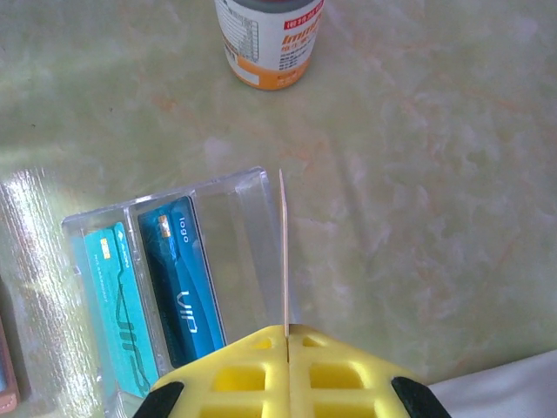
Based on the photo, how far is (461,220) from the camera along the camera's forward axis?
21.7 centimetres

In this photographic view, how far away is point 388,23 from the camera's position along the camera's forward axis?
0.220 metres

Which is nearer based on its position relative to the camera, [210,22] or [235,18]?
[235,18]

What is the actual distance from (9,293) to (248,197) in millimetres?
155

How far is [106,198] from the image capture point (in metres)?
0.207

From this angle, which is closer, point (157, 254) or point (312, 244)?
point (157, 254)

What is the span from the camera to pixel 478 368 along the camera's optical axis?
21.4cm

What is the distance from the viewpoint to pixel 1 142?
205 millimetres

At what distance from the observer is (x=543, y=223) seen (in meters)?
0.220

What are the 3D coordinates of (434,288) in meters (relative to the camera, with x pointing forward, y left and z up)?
(0.214, -0.098, -0.050)

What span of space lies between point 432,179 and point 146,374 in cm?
19.9

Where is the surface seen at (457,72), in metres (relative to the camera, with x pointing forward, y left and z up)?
(0.221, -0.116, 0.090)

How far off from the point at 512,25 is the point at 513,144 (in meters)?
0.080

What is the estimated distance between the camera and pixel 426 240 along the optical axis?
0.215 m

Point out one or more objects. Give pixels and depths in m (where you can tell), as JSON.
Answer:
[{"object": "thin tan credit card", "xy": [283, 252]}, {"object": "clear tray", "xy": [231, 186]}, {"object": "teal card", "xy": [117, 297], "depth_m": 0.175}, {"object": "blue card", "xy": [178, 278], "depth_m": 0.164}]

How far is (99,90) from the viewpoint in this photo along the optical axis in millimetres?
209

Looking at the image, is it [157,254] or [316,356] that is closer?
[316,356]

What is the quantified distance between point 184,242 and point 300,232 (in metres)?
0.079
